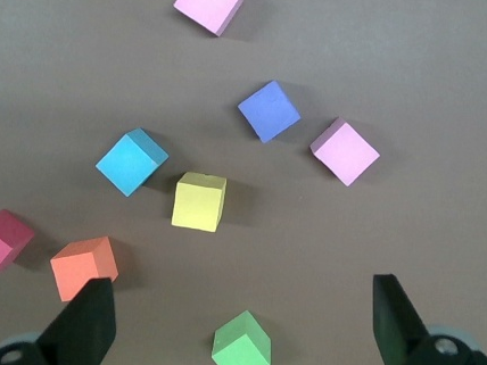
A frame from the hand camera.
Seen from the wrist camera, is moving the green cube at (241, 346) toward the orange block at (84, 260) a move to the right or to the left?
Answer: left
which direction does the light blue block at (135, 156) need to be dragged to reach the green cube at (241, 346), right or left?
Answer: right
Does the light blue block at (135, 156) stay within the width that fits between gripper fingers opened to 3.2 cm?
Answer: no
Should the orange block at (84, 260) go down or up in the frame in order to reach the green cube at (241, 346)?
Answer: down
Toward the green cube at (241, 346), does the light blue block at (135, 156) need to move up or down in the image?
Answer: down
